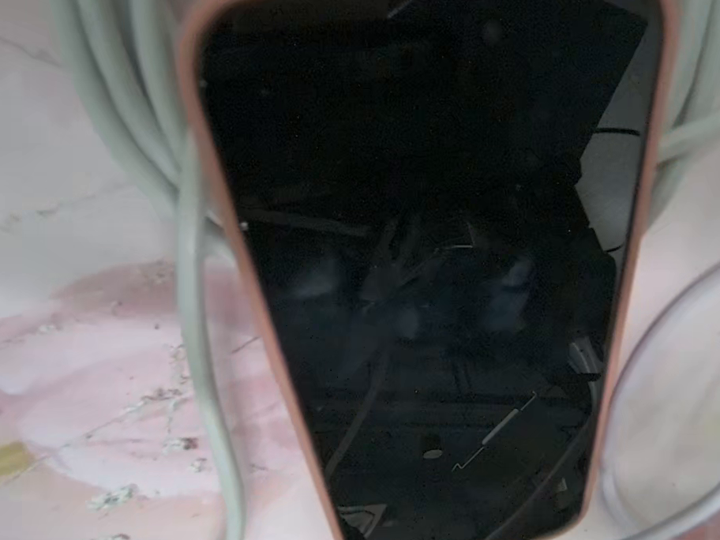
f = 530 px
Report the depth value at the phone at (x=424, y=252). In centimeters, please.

9.5 centimetres

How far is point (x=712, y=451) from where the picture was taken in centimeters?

15.5 centimetres

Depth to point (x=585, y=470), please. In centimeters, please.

13.2 centimetres

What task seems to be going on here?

Possibly handling a phone

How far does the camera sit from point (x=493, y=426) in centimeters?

12.0 centimetres

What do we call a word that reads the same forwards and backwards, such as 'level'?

A word that reads the same in both directions is called a palindrome.

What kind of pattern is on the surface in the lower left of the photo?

It has soft pink patches and small greyish sprig-like marks on a pale background.

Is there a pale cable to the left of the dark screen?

Yes, a pale cable runs down to the left of the dark screen.

